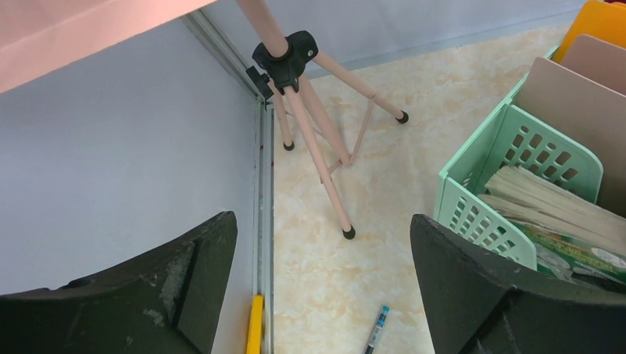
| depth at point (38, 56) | 19.0 centimetres |
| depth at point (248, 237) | 61.4 centimetres |
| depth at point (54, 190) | 30.3 centimetres |
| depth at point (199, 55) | 56.7 centimetres |
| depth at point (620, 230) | 25.5 centimetres |
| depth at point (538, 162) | 29.6 centimetres |
